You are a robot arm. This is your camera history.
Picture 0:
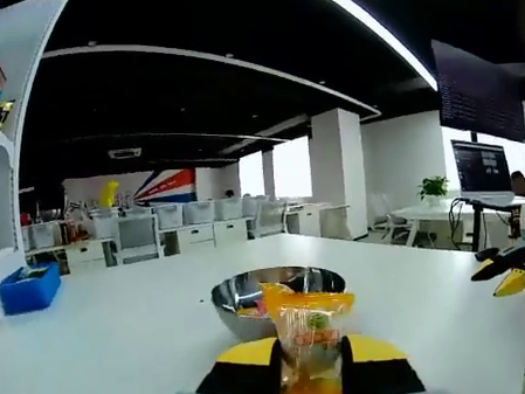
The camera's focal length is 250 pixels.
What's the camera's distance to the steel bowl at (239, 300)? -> I'd estimate 368 millimetres.
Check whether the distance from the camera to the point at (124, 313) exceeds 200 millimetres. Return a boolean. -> True
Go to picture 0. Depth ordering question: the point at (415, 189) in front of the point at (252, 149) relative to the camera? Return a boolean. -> True
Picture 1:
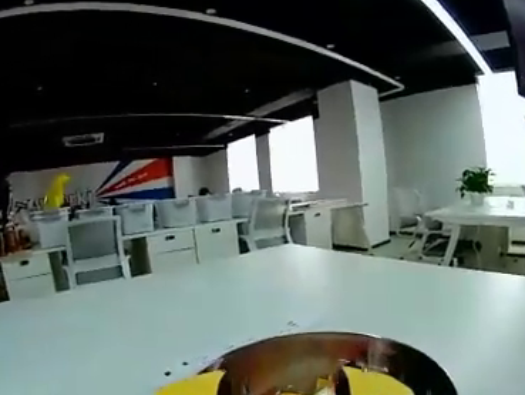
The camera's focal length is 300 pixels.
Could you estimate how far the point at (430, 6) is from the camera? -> Maybe 1962 millimetres.
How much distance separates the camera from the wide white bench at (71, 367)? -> Looks like 340 millimetres.
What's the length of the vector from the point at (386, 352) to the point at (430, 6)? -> The distance is about 2892 millimetres.
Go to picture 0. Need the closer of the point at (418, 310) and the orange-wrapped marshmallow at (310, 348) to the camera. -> That's the orange-wrapped marshmallow at (310, 348).
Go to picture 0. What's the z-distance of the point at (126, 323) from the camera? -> It's about 409 millimetres away.
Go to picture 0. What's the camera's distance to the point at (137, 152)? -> Estimated at 5785 millimetres.
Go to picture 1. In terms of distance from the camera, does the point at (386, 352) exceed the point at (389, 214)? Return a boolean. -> False
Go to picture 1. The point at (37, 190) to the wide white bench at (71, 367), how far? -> I get 7042 millimetres.
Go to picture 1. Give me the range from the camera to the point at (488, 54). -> Maybe 2936 millimetres.
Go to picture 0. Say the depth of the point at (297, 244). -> I'd say 1065 millimetres.
